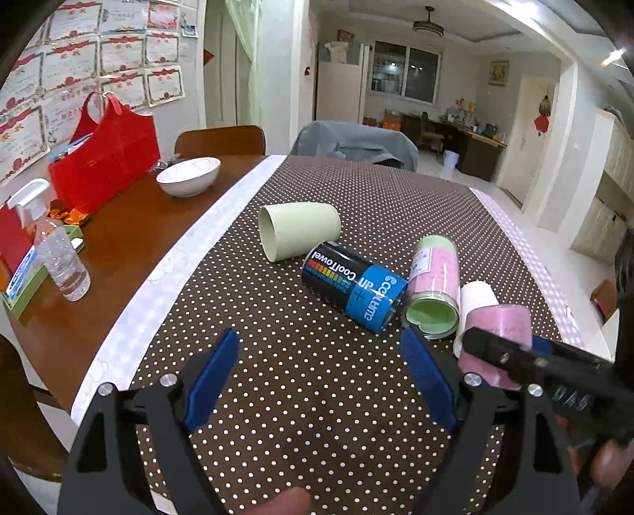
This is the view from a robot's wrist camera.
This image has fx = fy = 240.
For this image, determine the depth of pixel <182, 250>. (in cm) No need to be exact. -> roughly 35 centimeters
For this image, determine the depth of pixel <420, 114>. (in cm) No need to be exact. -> roughly 384 centimeters
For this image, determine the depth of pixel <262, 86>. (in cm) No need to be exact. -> roughly 177 centimeters
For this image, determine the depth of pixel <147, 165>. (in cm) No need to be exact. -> roughly 66 centimeters
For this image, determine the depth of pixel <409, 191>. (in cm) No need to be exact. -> roughly 57 centimeters
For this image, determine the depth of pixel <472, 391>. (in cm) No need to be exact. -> roughly 6 centimeters
